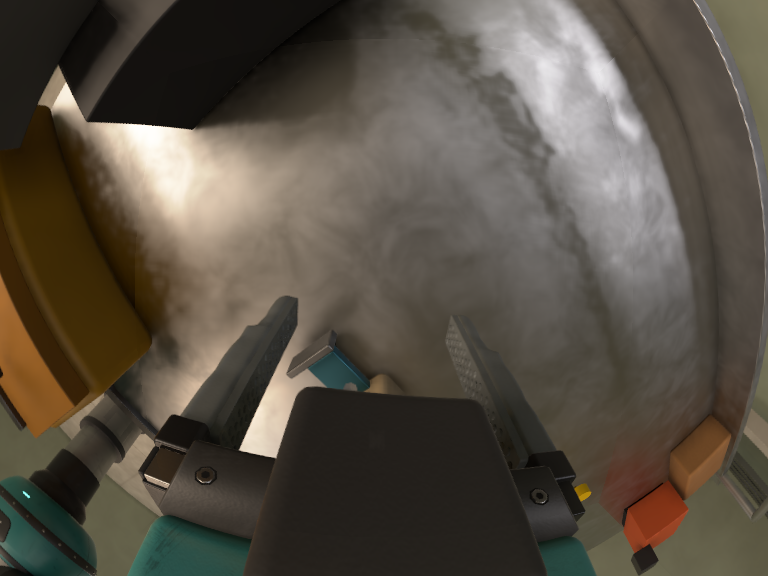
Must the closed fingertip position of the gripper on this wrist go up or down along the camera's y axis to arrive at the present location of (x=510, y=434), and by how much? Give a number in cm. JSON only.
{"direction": "down", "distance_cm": 2.7}

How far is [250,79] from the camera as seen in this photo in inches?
8.64

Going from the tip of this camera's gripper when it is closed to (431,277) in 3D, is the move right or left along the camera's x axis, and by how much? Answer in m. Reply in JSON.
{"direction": "right", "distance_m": 0.049}

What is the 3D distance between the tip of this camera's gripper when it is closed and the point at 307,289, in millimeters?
137

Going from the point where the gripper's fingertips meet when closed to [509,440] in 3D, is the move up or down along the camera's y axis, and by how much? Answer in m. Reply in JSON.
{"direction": "down", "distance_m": 0.028}

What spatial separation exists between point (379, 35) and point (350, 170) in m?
0.13

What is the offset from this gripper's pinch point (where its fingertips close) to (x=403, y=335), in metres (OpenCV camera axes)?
(0.024, 0.029, 0.138)

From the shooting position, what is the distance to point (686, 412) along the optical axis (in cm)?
39.1

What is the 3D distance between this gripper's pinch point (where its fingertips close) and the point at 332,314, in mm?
136

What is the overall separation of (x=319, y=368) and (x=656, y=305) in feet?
1.37

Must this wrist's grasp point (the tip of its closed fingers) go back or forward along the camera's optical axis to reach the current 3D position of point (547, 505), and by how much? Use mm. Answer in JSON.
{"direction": "back", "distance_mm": 119}

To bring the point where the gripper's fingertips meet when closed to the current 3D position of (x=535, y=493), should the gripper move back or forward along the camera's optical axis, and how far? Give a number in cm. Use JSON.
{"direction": "back", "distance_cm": 11.6}

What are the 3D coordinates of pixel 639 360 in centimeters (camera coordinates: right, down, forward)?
(35.4, 10.0, 33.2)

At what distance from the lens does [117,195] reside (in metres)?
0.25

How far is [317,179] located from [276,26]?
137 millimetres

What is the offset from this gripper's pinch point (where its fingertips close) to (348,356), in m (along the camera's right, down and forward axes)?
(-0.030, 0.052, 0.145)

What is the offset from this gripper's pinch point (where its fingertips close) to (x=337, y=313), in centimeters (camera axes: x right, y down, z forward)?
(-3.8, 0.7, 12.8)

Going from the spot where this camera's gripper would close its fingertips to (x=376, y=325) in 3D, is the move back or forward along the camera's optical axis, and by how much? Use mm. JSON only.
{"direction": "forward", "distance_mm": 133}

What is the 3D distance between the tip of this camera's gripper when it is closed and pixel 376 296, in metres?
0.12

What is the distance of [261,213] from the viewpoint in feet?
0.86
